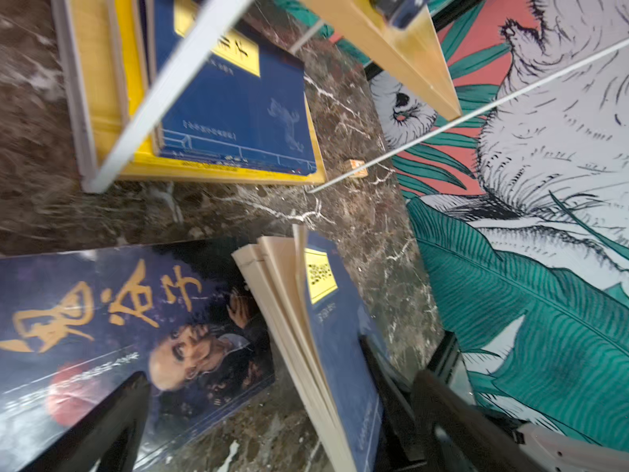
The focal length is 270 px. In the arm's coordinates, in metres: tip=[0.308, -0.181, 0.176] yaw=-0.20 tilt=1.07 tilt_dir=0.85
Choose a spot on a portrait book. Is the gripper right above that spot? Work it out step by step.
Portrait book: at (59, 322)
Spot straight below the gripper: (129, 370)
Offset right in the picture: about -0.052 m
Offset up in the picture: about 0.027 m
Picture right, in the arm's axes = (cos(yaw), sin(yaw)) = (cos(-0.20), sin(-0.20)) = (0.980, -0.199)
Picture up, in the arm's axes = (-sin(yaw), cos(yaw)) = (0.199, 0.980)
Move = offset right * picture right + offset up * picture up = -0.052 * (0.980, -0.199) + 0.027 * (0.199, 0.980) = (-0.046, 0.037) m
Goal = tip + move = (0.308, -0.181) + (-0.046, 0.037) = (0.262, -0.144) m
Length of the move = sqrt((-0.046)^2 + 0.037^2) = 0.059 m
Lined up (within 0.02 m)? 0.059 >= 0.02, so no
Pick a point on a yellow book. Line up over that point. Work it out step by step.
Yellow book: at (104, 85)
Spot straight below the gripper: (129, 370)
Offset right in the picture: about -0.067 m
Offset up in the picture: about 0.186 m
Picture right, in the arm's axes = (cos(yaw), sin(yaw)) = (cos(-0.20), sin(-0.20)) = (0.980, -0.199)
Picture up, in the arm's axes = (-sin(yaw), cos(yaw)) = (0.199, 0.980)
Move = offset right * picture right + offset up * picture up = -0.067 * (0.980, -0.199) + 0.186 * (0.199, 0.980) = (-0.029, 0.196) m
Goal = tip + move = (0.308, -0.181) + (-0.029, 0.196) = (0.279, 0.015) m
Length of the move = sqrt((-0.029)^2 + 0.196^2) = 0.198 m
Lined up to begin with (within 0.02 m)? 0.198 >= 0.02, so no
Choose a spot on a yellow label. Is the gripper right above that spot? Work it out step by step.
Yellow label: at (237, 48)
Spot straight below the gripper: (129, 370)
Offset right in the picture: about 0.016 m
Offset up in the picture: about 0.256 m
Picture right, in the arm's axes = (cos(yaw), sin(yaw)) = (cos(-0.20), sin(-0.20)) = (0.980, -0.199)
Picture up, in the arm's axes = (-sin(yaw), cos(yaw)) = (0.199, 0.980)
Move = offset right * picture right + offset up * picture up = 0.016 * (0.980, -0.199) + 0.256 * (0.199, 0.980) = (0.067, 0.248) m
Goal = tip + move = (0.308, -0.181) + (0.067, 0.248) = (0.375, 0.067) m
Length of the move = sqrt(0.067^2 + 0.248^2) = 0.257 m
Lined up (within 0.02 m)? 0.257 >= 0.02, so no
